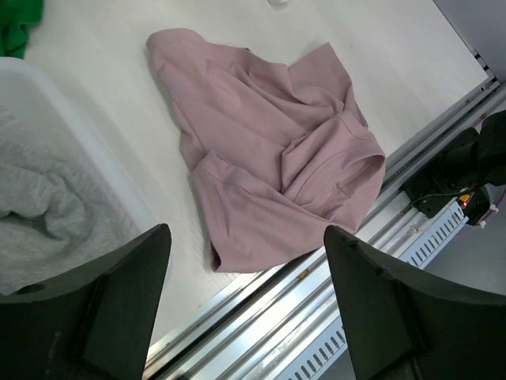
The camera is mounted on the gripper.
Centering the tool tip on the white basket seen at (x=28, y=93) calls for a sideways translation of 218 mm left.
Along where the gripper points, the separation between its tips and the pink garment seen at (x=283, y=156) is 226 mm.
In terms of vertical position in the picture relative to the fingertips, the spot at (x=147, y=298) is further down.
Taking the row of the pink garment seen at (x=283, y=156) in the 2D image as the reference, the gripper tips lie below it.
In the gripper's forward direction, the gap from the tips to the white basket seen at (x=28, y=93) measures 182 mm.
